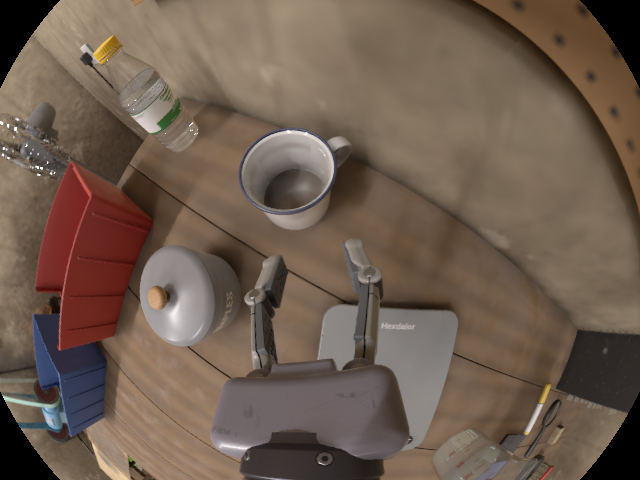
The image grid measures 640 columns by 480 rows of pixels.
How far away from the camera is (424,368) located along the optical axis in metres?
0.203

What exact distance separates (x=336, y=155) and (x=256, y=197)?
0.100 m

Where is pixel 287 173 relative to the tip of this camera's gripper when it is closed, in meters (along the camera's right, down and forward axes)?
(-0.037, -0.102, 0.130)

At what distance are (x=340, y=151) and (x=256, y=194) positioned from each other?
10.3cm

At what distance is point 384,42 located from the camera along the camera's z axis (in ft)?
0.324

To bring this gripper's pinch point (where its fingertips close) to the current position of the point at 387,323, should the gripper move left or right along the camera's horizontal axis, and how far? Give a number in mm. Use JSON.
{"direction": "right", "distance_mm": 77}

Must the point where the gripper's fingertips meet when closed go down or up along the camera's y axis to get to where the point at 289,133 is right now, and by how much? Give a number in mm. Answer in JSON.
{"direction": "up", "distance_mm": 121}

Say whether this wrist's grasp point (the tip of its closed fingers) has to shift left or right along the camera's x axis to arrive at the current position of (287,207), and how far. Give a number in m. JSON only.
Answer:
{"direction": "left", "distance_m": 0.035}

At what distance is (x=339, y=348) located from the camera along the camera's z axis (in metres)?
0.209

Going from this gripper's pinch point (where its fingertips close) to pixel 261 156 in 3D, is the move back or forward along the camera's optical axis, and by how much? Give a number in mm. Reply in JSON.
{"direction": "forward", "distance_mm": 74}

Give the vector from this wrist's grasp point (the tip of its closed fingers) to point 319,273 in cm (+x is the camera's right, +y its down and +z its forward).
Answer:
(0.3, 2.0, 11.2)

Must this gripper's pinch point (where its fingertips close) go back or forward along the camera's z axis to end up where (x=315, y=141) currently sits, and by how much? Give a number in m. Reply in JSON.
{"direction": "forward", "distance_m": 0.059}

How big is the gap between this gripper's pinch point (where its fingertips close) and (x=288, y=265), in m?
0.119

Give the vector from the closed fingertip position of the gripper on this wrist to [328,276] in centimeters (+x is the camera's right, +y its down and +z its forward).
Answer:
(1.3, 2.3, 11.2)

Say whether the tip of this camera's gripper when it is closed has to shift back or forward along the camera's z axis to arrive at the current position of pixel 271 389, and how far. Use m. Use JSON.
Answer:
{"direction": "back", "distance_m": 0.080}

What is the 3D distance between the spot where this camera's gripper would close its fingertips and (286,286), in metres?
0.121

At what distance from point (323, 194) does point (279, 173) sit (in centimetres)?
11.2

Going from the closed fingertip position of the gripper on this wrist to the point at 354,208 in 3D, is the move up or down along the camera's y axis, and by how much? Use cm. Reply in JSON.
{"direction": "up", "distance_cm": 5.6}

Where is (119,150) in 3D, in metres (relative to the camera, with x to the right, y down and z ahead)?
(-1.404, -0.627, 0.925)

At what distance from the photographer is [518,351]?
214 mm
